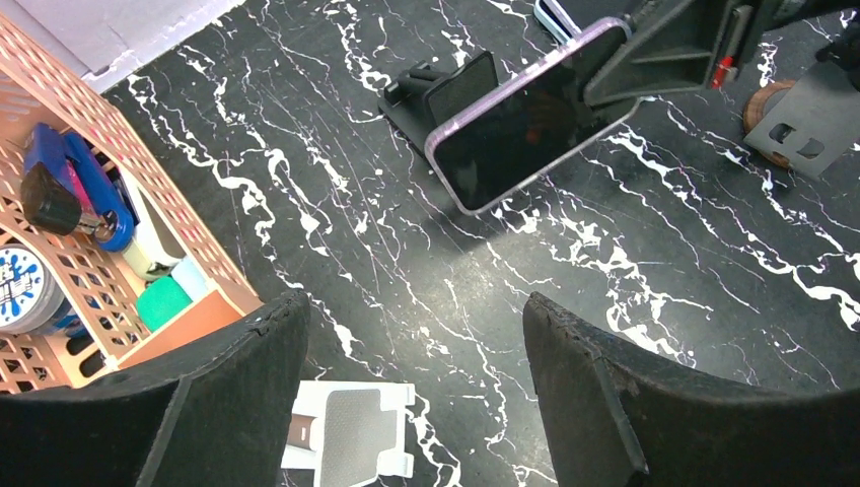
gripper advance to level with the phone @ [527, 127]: 16.8 centimetres
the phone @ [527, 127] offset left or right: 7.3 centimetres right
